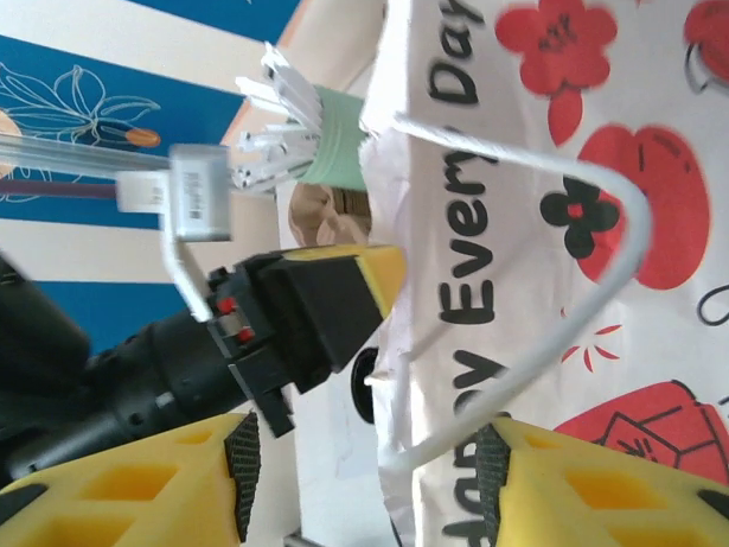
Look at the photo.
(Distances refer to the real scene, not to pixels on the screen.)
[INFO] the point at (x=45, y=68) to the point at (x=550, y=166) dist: 762 mm.
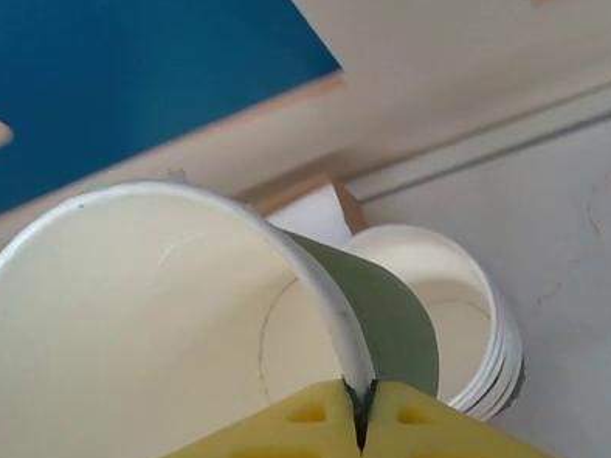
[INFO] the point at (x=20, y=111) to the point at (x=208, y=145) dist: 127 mm.
